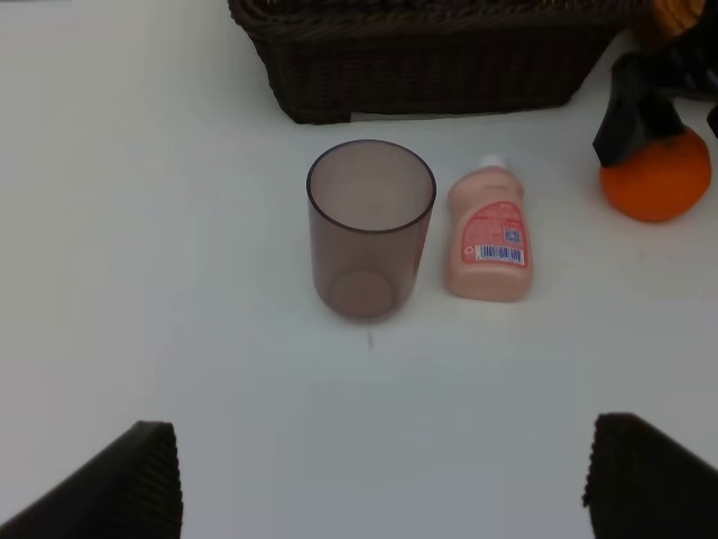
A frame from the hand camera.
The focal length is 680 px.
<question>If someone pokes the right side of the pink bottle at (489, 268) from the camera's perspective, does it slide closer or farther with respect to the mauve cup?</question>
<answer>Closer</answer>
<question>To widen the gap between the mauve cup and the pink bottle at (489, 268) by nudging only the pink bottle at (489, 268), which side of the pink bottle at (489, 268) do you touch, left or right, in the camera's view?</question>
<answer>Left</answer>
